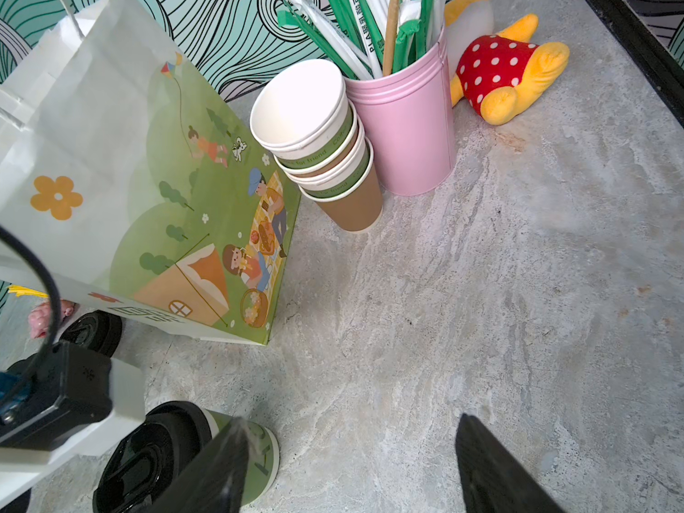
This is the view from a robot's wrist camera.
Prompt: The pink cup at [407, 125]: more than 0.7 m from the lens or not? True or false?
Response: False.

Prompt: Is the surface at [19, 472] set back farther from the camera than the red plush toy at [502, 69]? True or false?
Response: False.

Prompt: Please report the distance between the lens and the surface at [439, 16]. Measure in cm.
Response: 24.1

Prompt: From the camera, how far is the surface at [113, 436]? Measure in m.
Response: 0.150

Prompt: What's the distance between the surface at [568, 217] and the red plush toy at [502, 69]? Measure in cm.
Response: 17.0

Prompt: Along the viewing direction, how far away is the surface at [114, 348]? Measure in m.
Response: 0.471

